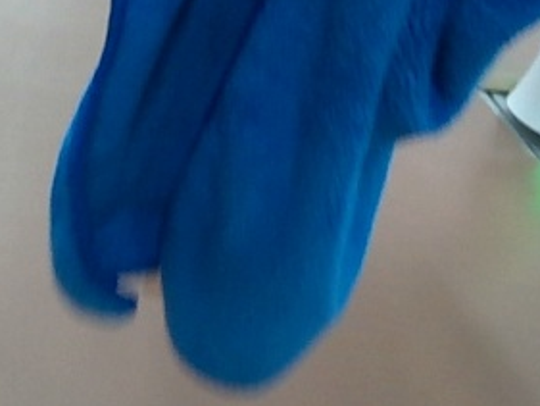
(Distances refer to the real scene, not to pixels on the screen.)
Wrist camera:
dist point (350, 195) to point (233, 149)	0.035 m
Distance (point (537, 231), point (200, 347))	0.621 m
point (537, 231) z distance from camera	0.780 m
distance camera to point (350, 195)	0.200 m
nearest to cam (point (233, 149)|point (494, 374))	point (233, 149)
